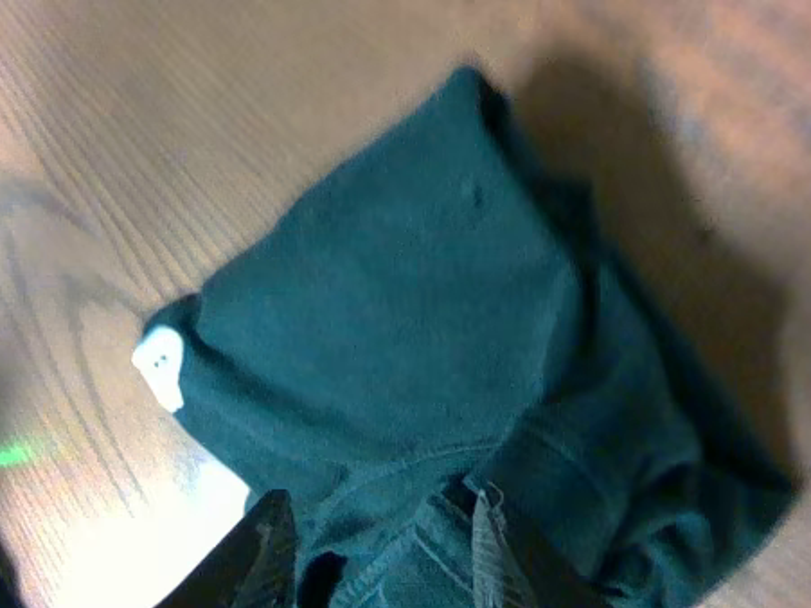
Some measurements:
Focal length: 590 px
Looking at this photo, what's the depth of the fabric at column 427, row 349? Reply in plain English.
The camera is separated from the fabric at column 427, row 349 by 16.8 cm.
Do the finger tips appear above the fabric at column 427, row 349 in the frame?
No.
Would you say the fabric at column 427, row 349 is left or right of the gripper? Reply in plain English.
To center on the fabric at column 427, row 349, the arm must translate right.
